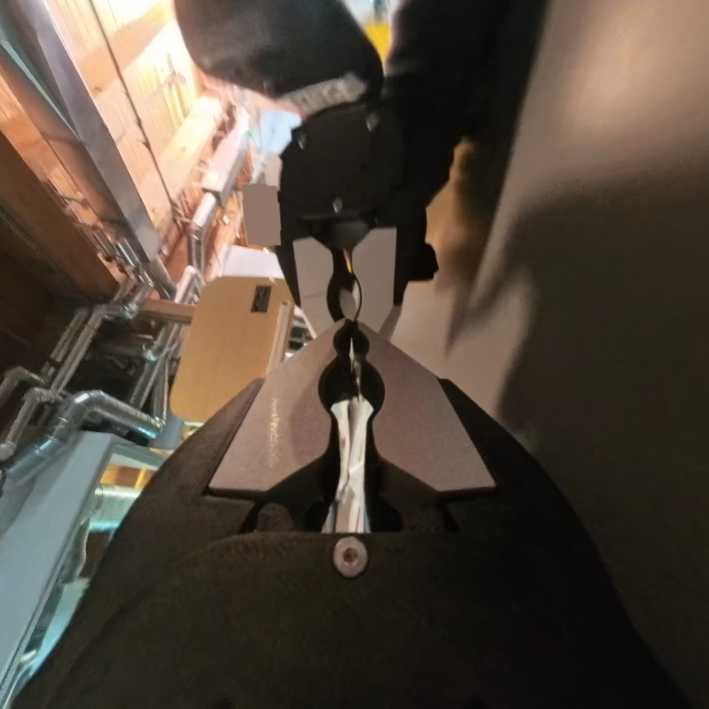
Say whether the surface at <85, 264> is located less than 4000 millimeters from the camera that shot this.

Yes

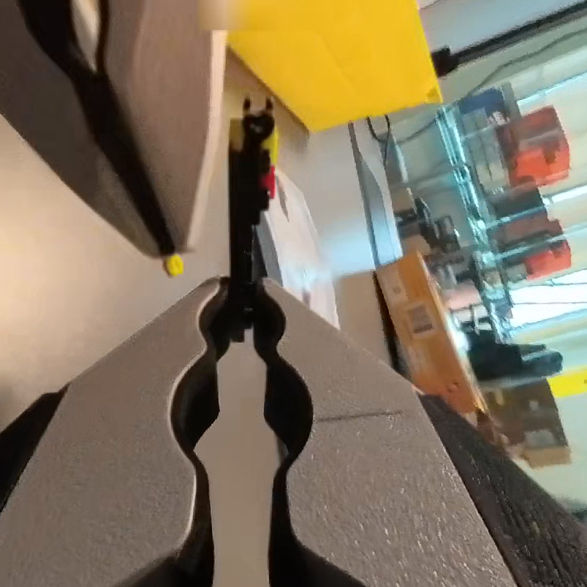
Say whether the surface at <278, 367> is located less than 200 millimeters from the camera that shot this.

Yes

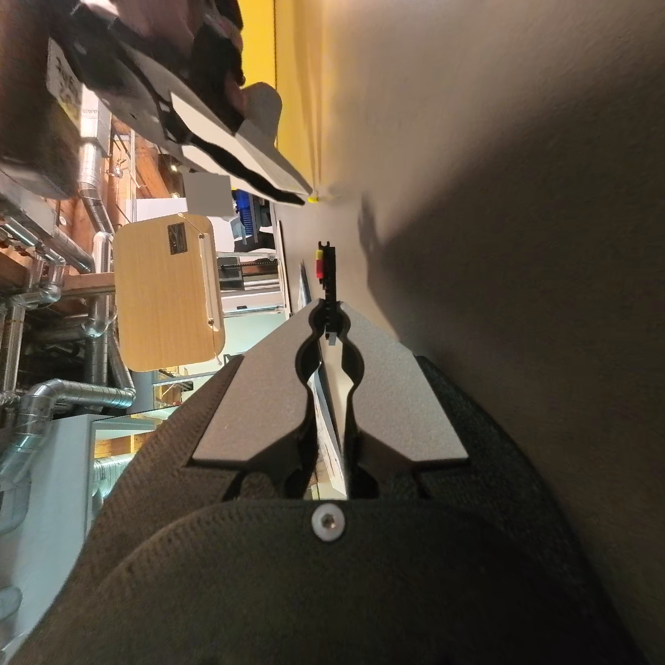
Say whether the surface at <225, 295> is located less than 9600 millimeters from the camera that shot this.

Yes

